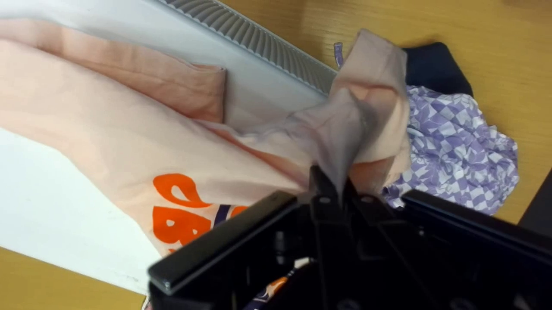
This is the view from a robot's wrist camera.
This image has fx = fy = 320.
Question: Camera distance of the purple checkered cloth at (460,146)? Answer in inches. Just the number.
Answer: 14.2

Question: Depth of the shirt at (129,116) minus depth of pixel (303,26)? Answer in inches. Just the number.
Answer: -7.5

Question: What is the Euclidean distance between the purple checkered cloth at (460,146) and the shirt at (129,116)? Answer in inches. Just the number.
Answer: 13.6

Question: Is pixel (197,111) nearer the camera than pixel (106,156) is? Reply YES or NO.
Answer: NO

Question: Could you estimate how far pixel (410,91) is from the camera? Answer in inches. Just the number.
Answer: 14.5

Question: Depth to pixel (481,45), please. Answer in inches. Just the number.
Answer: 15.2

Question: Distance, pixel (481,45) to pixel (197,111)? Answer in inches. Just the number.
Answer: 14.4

